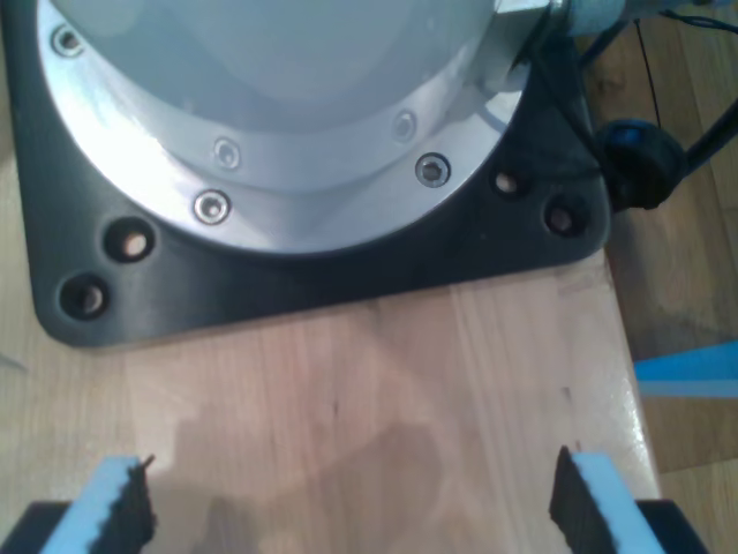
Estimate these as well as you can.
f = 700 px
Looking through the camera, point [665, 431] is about 98.0 cm away.
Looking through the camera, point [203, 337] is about 18.1 cm away.
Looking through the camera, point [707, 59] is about 110.4 cm away.
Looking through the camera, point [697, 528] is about 96.8 cm away.
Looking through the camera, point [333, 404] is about 18.1 cm away.
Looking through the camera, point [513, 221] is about 18.6 cm away.
